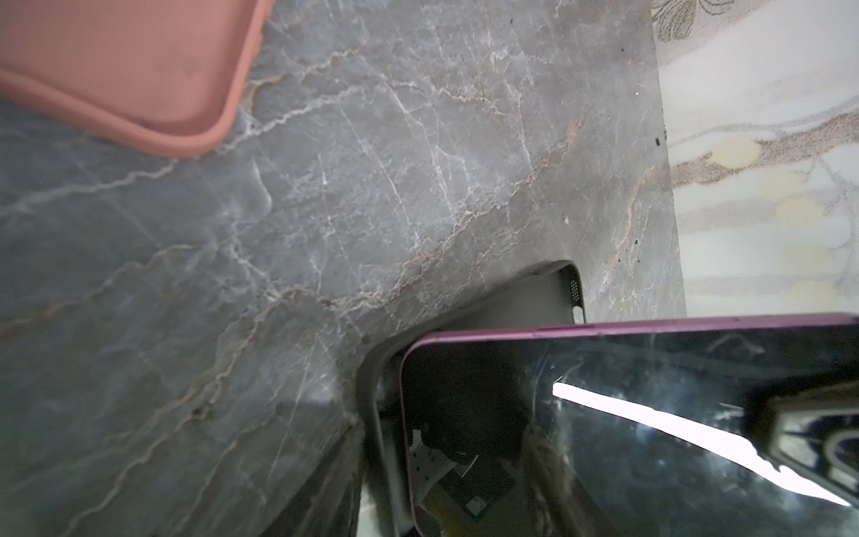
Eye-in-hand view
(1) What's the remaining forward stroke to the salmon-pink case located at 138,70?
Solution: About 1.8 cm, forward only.
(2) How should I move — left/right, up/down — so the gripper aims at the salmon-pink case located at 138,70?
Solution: 6.7 cm to the left and 9.4 cm up in the tool frame.
